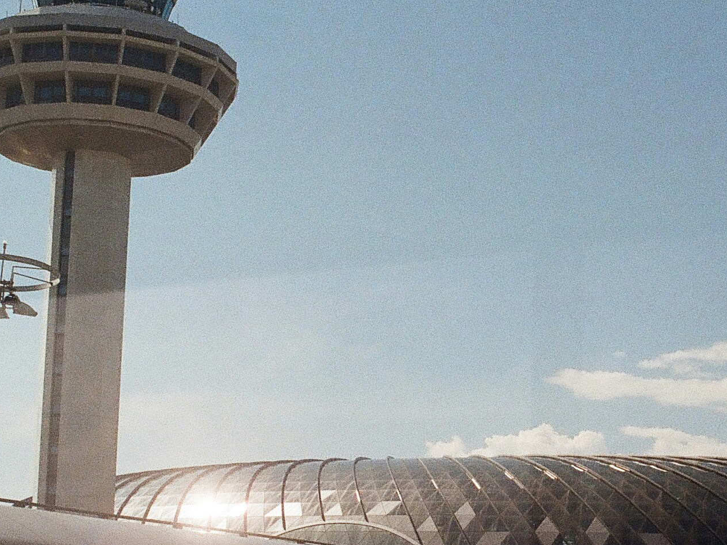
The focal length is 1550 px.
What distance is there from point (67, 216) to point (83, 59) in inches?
315

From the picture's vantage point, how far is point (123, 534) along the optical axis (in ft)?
68.6

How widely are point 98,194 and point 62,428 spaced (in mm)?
12471

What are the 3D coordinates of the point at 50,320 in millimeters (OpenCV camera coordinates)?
(-15807, 2483, 79613)

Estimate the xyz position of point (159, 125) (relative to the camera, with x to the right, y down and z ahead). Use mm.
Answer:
(-10403, -7496, 81154)

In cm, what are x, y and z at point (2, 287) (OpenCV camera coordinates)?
(-940, 42, 4125)

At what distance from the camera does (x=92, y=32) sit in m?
80.3

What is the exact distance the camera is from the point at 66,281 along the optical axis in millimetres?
80449

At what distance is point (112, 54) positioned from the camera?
80591 mm

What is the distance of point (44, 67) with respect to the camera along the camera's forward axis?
80140 millimetres

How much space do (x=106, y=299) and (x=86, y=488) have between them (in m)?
9.89

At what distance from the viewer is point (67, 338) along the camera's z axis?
79.1m

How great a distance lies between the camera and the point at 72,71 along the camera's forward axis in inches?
3151

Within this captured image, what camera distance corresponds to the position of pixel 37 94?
265ft

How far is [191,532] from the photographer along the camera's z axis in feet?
75.7
